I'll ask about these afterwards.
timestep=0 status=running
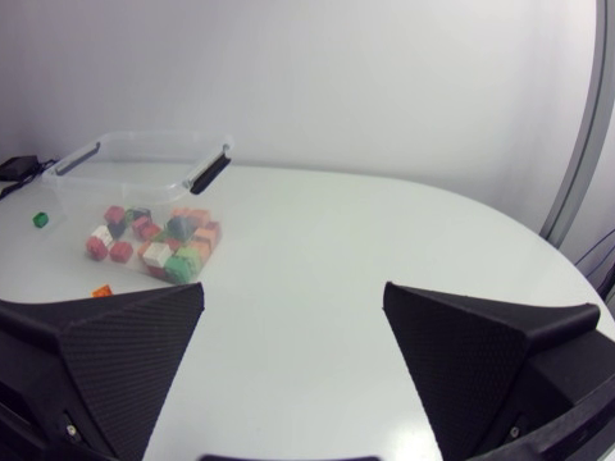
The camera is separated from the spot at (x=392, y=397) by 28 centimeters.
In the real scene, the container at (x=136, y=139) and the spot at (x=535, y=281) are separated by 79 centimeters, point to point.
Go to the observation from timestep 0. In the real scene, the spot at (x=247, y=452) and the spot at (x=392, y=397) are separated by 17 centimeters, point to point.
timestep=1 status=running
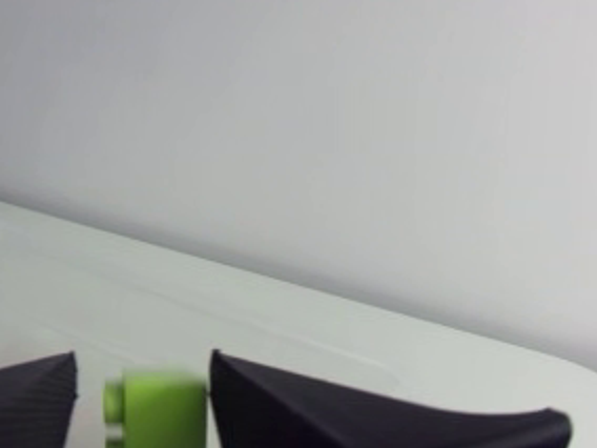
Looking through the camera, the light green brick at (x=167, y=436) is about 12 centimeters away.
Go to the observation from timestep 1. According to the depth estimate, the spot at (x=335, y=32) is 40 centimeters from the camera.
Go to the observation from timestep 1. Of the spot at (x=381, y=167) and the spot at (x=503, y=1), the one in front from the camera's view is the spot at (x=503, y=1).
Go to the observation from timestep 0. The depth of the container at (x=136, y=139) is 44 centimeters.
